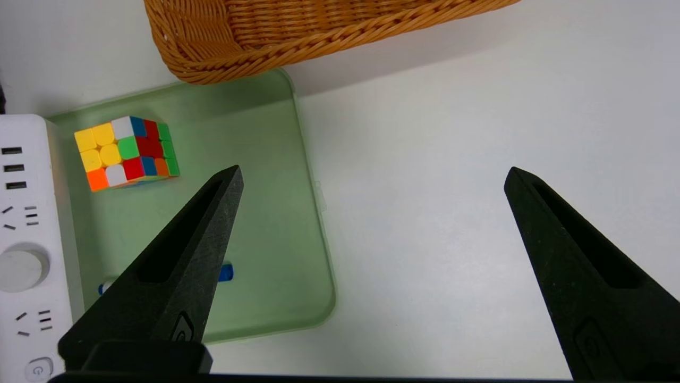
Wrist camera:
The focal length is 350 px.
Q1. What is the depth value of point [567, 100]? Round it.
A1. Approximately 32 centimeters.

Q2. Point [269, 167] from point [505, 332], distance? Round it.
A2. Approximately 29 centimeters.

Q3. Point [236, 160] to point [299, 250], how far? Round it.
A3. Approximately 11 centimeters.

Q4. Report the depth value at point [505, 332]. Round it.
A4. Approximately 34 centimeters.

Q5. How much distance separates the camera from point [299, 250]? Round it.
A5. Approximately 36 centimeters.

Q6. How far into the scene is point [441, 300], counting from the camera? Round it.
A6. Approximately 35 centimeters.

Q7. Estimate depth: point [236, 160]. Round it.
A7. Approximately 35 centimeters.

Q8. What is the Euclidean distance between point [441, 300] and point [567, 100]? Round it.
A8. Approximately 23 centimeters.

